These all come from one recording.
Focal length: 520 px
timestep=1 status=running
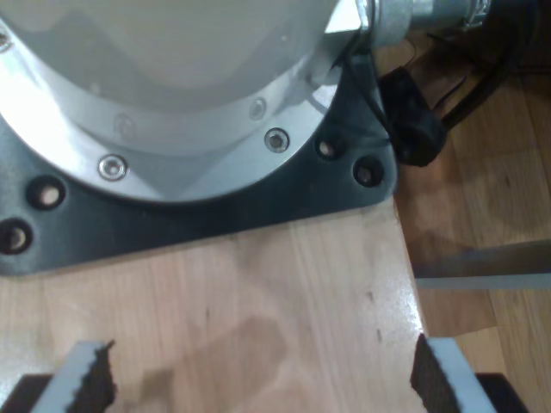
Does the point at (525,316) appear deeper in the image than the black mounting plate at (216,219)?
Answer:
yep
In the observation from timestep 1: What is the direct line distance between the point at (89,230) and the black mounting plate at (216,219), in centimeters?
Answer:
4.3 cm
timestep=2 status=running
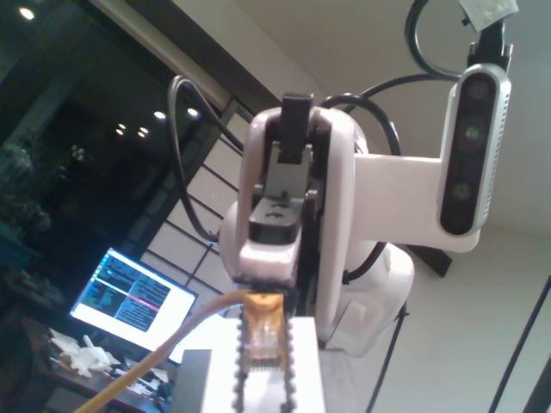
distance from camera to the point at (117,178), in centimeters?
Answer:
301.2 cm
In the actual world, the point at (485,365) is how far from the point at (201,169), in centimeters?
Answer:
203.2 cm
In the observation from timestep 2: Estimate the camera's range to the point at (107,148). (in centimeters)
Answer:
300.7 cm
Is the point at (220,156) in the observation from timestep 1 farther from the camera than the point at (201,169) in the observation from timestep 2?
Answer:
nope
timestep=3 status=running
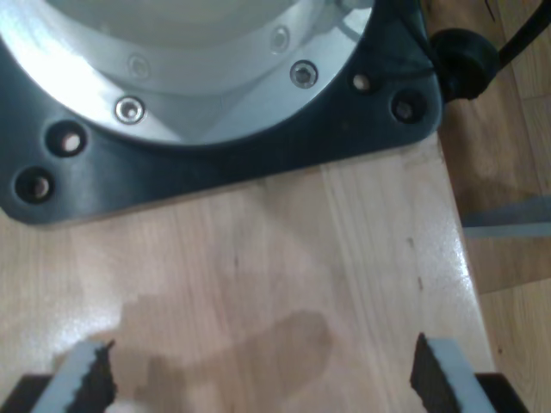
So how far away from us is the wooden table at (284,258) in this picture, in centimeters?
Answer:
17.6 cm
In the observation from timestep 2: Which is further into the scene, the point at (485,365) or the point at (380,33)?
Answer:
the point at (485,365)
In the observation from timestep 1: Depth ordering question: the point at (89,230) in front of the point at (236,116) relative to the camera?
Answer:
nope
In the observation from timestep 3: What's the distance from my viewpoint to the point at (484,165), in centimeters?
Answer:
101.1 cm
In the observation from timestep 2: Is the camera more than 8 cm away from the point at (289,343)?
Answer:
yep
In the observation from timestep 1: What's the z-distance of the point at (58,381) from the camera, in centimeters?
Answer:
10.9 cm
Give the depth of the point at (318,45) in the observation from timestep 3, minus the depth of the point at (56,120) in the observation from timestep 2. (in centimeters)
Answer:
-276.2 cm
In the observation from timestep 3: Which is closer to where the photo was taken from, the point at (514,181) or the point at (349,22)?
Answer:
the point at (349,22)
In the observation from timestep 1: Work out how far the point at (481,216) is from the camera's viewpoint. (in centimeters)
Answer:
108.4 cm
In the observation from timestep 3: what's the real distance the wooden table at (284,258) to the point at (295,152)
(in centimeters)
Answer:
3.6 cm
